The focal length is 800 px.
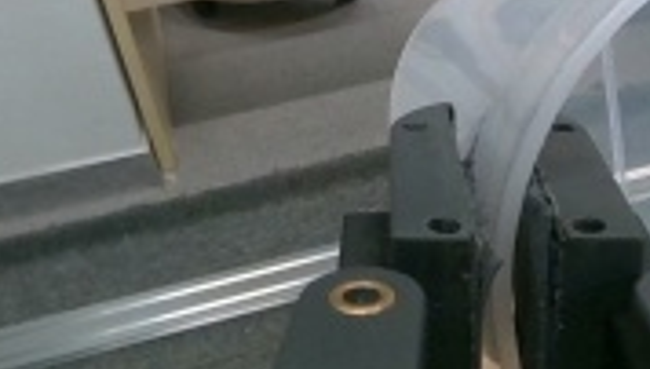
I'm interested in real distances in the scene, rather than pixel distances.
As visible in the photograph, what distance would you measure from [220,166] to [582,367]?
4.530ft

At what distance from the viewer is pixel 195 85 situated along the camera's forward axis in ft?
5.41

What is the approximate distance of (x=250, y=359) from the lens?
1.13 metres

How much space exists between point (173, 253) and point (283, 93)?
1.447 ft

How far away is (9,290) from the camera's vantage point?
4.229 feet

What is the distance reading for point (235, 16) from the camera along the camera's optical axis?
6.016 ft

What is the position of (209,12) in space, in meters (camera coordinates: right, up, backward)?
(-0.265, 0.404, -1.866)

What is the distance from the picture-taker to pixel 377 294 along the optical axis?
0.08 metres

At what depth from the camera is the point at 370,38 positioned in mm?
1696

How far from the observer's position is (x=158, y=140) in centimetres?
139.1

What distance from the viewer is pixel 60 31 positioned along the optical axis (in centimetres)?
122.5

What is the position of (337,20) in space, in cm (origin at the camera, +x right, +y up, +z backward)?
(3.2, 37.1, -177.2)

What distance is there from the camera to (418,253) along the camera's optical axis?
8.3 centimetres

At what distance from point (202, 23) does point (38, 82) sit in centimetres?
62.1

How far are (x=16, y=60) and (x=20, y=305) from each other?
1.220ft

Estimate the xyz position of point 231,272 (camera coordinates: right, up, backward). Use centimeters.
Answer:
(-13.9, -13.2, -125.1)
